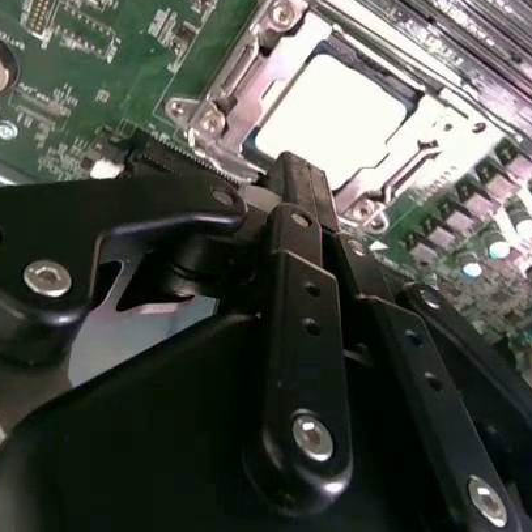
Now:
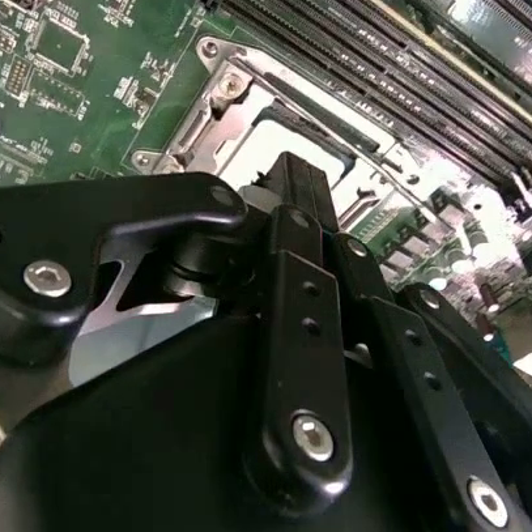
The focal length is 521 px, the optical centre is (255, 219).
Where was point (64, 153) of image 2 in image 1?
[90, 103]
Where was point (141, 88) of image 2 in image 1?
[180, 22]
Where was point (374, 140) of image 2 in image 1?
[439, 80]
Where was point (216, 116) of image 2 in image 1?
[264, 53]
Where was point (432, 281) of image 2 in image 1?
[490, 247]
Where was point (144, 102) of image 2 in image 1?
[182, 39]
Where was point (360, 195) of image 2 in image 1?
[420, 146]
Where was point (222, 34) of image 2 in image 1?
out of view
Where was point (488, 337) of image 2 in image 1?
out of view
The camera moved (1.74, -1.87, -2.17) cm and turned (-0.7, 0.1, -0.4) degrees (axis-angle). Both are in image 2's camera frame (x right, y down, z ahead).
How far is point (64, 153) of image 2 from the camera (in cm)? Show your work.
Match in image 1: (90, 103)
Lens distortion: small
Corrected for the turn = (90, 103) rotated by (0.7, -0.1, 0.4) degrees = (89, 95)
Shift in y = 95 - 153 = -58 px
Pixels from centre = 95 - 219 = -124 px
Depth = (focal length × move down - pixels from centre × move ahead) / shift = (521 × (-1.87) - (-124) × (-2.17)) / (-58) = (-974.27 - 269.08) / (-58) = -1243.35 / (-58) = 21.4 cm
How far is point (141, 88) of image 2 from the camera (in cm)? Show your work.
Match in image 1: (180, 22)
Lens distortion: small
Corrected for the turn = (180, 22) rotated by (0.7, -0.1, 0.4) degrees = (180, 14)
Shift in y = 14 - 88 = -74 px
Pixels from centre = 14 - 219 = -205 px
Depth = (focal length × move down - pixels from centre × move ahead) / shift = (521 × (-1.87) - (-205) × (-2.17)) / (-74) = (-974.27 - 444.85) / (-74) = -1419.12 / (-74) = 19.2 cm
